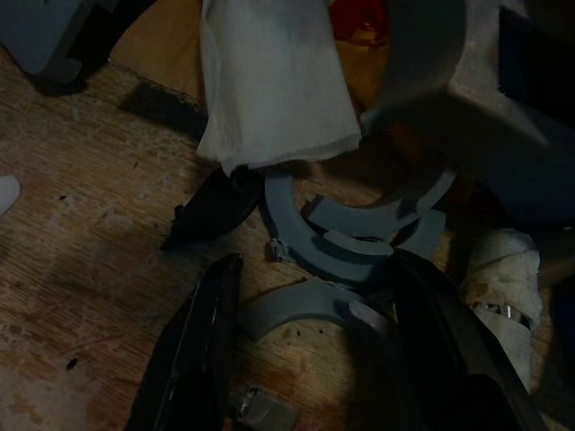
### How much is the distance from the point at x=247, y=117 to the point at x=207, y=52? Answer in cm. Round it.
Approximately 2 cm

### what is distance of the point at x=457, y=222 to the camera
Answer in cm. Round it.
Approximately 12 cm

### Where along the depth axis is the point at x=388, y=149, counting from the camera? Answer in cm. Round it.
Approximately 13 cm

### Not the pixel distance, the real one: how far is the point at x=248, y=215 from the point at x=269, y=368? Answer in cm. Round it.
Approximately 5 cm

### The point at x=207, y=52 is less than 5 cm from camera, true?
No

